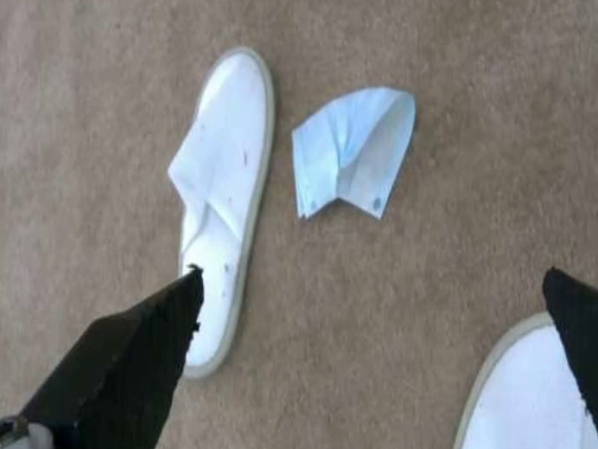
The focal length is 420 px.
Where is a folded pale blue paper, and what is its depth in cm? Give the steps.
Pixel: (353, 149)
Endpoints: (292, 152), (405, 153)
Size in the image = sqrt((405 - 292)^2 + (153 - 152)^2) = 113 px
Physical size: about 10.8 cm
Depth = focal length * physical size / size in the image = 420 * 10.8 / 113 = 40.1 cm
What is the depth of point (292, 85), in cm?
42.8
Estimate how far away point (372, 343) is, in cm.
34.3
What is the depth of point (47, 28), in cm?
66.7
